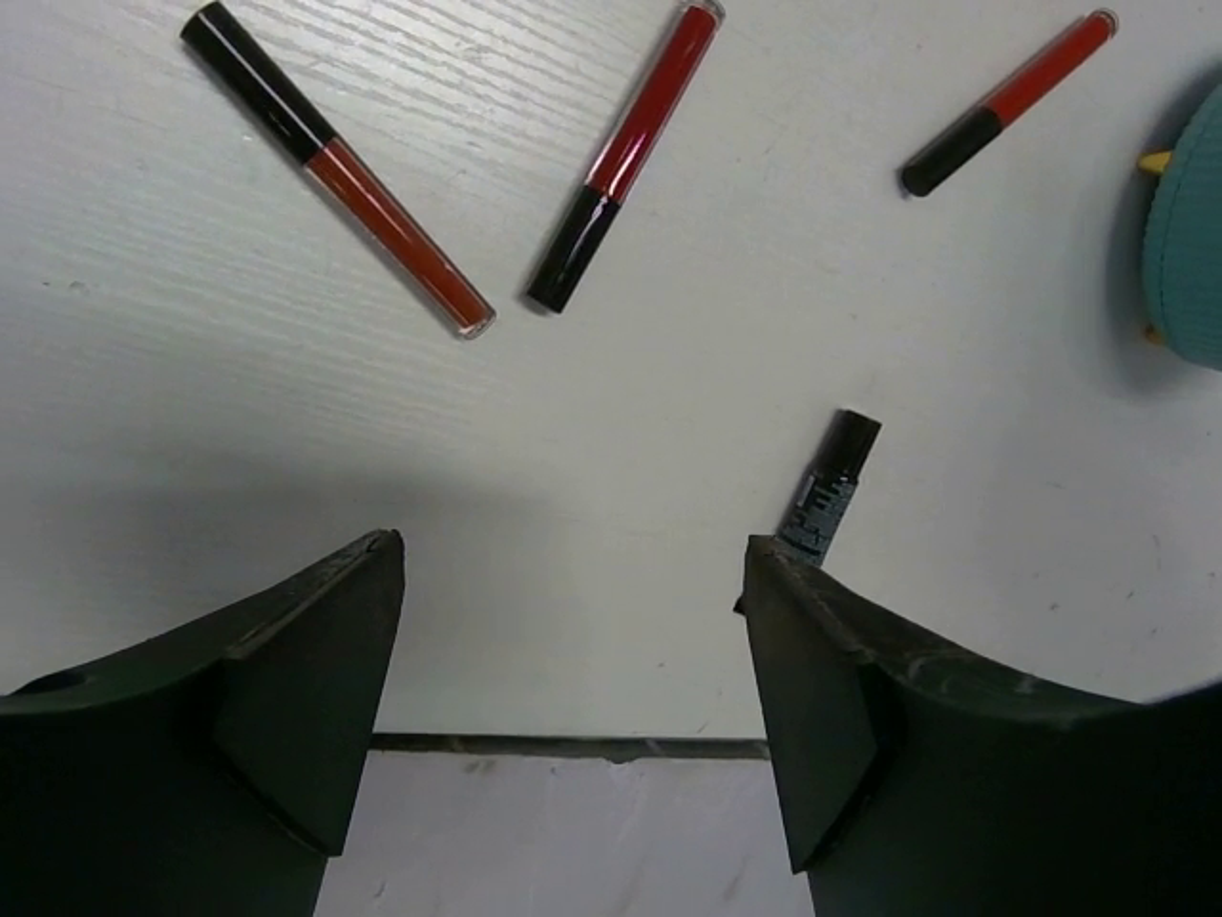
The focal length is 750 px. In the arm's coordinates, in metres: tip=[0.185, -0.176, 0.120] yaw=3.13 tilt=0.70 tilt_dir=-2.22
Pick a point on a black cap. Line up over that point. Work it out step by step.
Black cap: at (214, 33)
Going straight down, the gripper lands at: (432, 417)
Error right in the image ≈ -0.047 m
Error up in the image ≈ 0.104 m
Image right, in the arm's axes = (cos(yaw), sin(yaw)) = (cos(3.13), sin(3.13)) = (-1.000, 0.012)
Image up, in the arm's axes = (-sin(yaw), cos(yaw)) = (-0.012, -1.000)
Move = error right · image right + error up · image up = -0.047 · (-1.000, 0.012) + 0.104 · (-0.012, -1.000) = (0.046, -0.105) m
Target = tip + move = (0.185, -0.176) + (0.046, -0.105) = (0.231, -0.281) m
Length of the move = √(0.046² + (-0.105)²) = 0.115 m
Lined up already (within 0.02 m)? 0.115 ≥ 0.02, so no
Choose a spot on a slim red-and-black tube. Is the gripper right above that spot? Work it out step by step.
Slim red-and-black tube: at (982, 125)
Going straight down, the gripper lands at: (432, 417)
Error right in the image ≈ 0.208 m
Error up in the image ≈ 0.091 m
Image right, in the arm's axes = (cos(yaw), sin(yaw)) = (cos(3.13), sin(3.13)) = (-1.000, 0.012)
Image up, in the arm's axes = (-sin(yaw), cos(yaw)) = (-0.012, -1.000)
Move = error right · image right + error up · image up = 0.208 · (-1.000, 0.012) + 0.091 · (-0.012, -1.000) = (-0.209, -0.089) m
Target = tip + move = (0.185, -0.176) + (-0.209, -0.089) = (-0.024, -0.265) m
Length of the move = √((-0.209)² + (-0.089)²) = 0.227 m
Lined up (within 0.02 m)? 0.227 ≥ 0.02, so no
